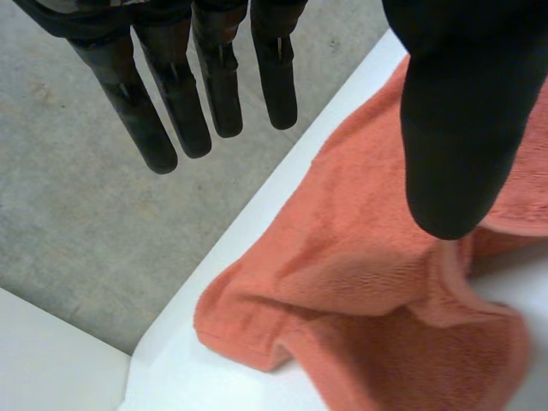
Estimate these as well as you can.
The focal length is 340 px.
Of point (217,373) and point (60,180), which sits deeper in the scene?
point (60,180)
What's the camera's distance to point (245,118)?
68.7 centimeters
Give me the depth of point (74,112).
59.2 centimeters
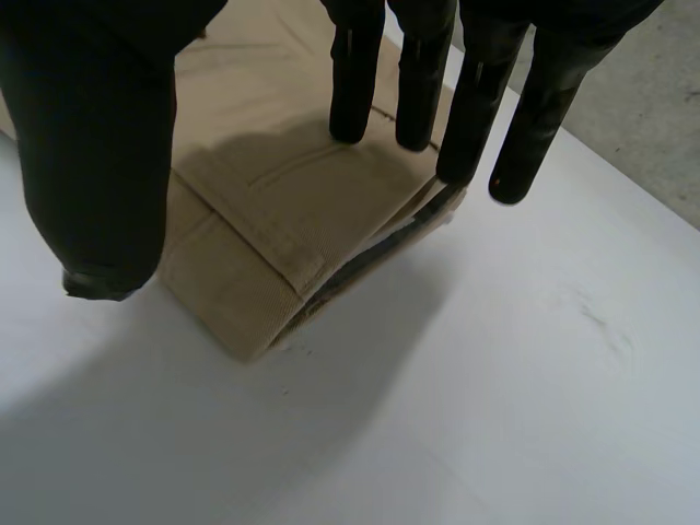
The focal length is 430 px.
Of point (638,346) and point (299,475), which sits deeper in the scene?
point (638,346)
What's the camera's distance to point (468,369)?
17.9 centimeters
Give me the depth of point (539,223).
30.7 centimeters
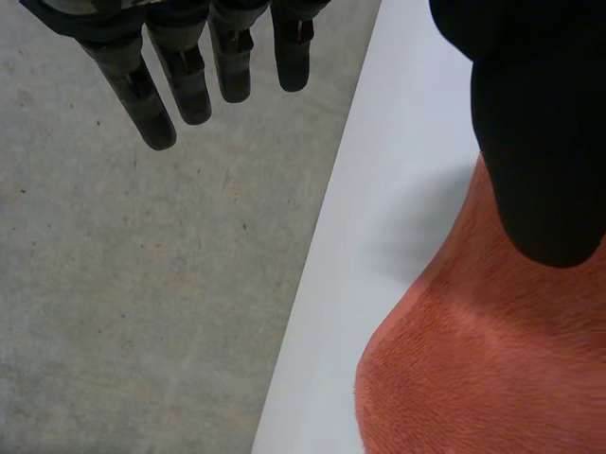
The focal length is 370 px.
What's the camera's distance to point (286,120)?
53.3 centimeters
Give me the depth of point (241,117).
51.8 centimeters
